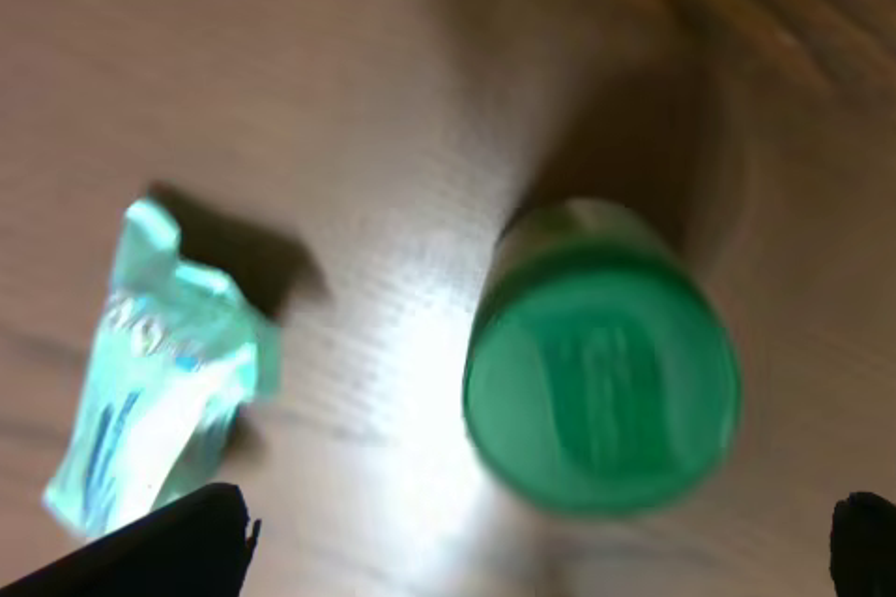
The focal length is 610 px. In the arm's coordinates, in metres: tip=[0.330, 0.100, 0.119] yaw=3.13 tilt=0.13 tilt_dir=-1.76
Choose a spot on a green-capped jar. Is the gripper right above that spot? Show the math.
Green-capped jar: pixel (603, 384)
Spot straight below the gripper: (532, 384)
Gap right in the image: about 0.016 m
Gap up in the image: about -0.001 m
Image right, in the arm's axes = (cos(yaw), sin(yaw)) = (cos(3.13), sin(3.13)) = (-1.000, 0.012)
Image up, in the arm's axes = (-sin(yaw), cos(yaw)) = (-0.012, -1.000)
Move = gap right * image right + gap up * image up = 0.016 * (-1.000, 0.012) + (-0.001) * (-0.012, -1.000) = (-0.016, 0.001) m
Target = tip + move = (0.330, 0.100) + (-0.016, 0.001) = (0.314, 0.101) m
Distance to move = sqrt((-0.016)^2 + 0.001^2) = 0.016 m
Lined up (within 0.02 m)? 0.016 < 0.02, so yes
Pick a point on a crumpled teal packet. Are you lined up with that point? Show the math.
Crumpled teal packet: pixel (150, 373)
Spot straight below the gripper: (532, 384)
Gap right in the image: about -0.118 m
Gap up in the image: about -0.019 m
Image right, in the arm's axes = (cos(yaw), sin(yaw)) = (cos(3.13), sin(3.13)) = (-1.000, 0.012)
Image up, in the arm's axes = (-sin(yaw), cos(yaw)) = (-0.012, -1.000)
Move = gap right * image right + gap up * image up = -0.118 * (-1.000, 0.012) + (-0.019) * (-0.012, -1.000) = (0.118, 0.018) m
Target = tip + move = (0.330, 0.100) + (0.118, 0.018) = (0.448, 0.118) m
Distance to move = sqrt(0.118^2 + 0.018^2) = 0.119 m
Lined up (within 0.02 m)? 0.119 >= 0.02, so no
